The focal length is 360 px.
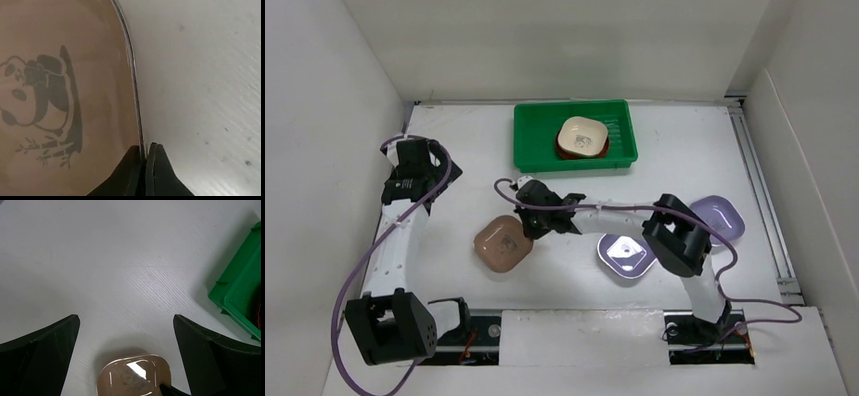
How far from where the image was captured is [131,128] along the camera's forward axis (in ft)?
0.554

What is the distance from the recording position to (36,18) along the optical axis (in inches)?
6.67

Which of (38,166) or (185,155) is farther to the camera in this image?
(38,166)

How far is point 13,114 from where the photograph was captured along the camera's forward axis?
183 millimetres

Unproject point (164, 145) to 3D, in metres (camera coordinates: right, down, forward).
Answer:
(0.016, 0.022, 0.166)

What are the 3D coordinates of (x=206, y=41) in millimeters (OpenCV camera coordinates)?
(32, -24, 151)

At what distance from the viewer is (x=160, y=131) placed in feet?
0.540

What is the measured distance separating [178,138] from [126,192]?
0.074m

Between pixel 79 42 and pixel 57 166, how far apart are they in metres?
0.062

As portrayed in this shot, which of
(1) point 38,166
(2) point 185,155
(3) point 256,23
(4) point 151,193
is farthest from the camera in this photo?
(1) point 38,166

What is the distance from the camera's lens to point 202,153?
6.35 inches

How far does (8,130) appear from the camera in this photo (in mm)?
186

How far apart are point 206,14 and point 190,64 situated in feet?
0.072

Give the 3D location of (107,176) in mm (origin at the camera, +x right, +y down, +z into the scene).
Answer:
(-11, 38, 177)

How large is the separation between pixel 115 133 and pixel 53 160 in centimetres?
3.6

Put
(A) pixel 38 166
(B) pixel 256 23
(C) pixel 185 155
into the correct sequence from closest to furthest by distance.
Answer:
(B) pixel 256 23
(C) pixel 185 155
(A) pixel 38 166

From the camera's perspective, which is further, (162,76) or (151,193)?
(162,76)

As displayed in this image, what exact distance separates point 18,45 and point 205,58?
0.287ft

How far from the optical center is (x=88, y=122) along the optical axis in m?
0.173

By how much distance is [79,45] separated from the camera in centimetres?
16.6

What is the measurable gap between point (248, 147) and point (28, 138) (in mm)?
106

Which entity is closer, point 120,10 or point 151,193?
point 151,193

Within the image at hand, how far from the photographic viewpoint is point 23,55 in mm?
174
